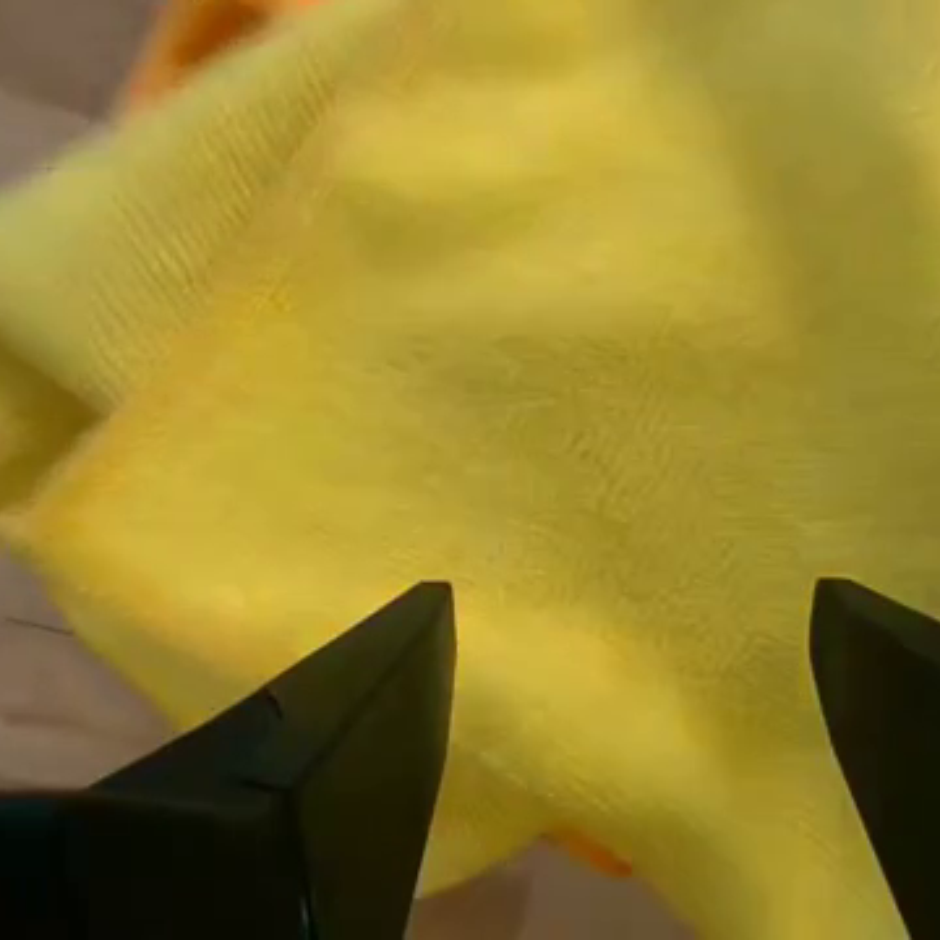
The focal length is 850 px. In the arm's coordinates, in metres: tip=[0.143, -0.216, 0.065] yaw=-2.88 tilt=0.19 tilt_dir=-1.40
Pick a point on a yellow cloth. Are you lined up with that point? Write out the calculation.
Yellow cloth: pixel (601, 340)
Spot straight below the gripper: (613, 517)
Offset right in the image: about -0.002 m
Offset up in the image: about 0.034 m
Image right, in the arm's axes = (cos(yaw), sin(yaw)) = (cos(-2.88), sin(-2.88)) = (-0.966, -0.259)
Image up, in the arm's axes = (-sin(yaw), cos(yaw)) = (0.259, -0.966)
Move = offset right * image right + offset up * image up = -0.002 * (-0.966, -0.259) + 0.034 * (0.259, -0.966) = (0.011, -0.032) m
Goal = tip + move = (0.143, -0.216) + (0.011, -0.032) = (0.154, -0.248) m
Distance to move = sqrt(0.011^2 + (-0.032)^2) = 0.034 m
Lined up (within 0.02 m)? 0.034 >= 0.02, so no
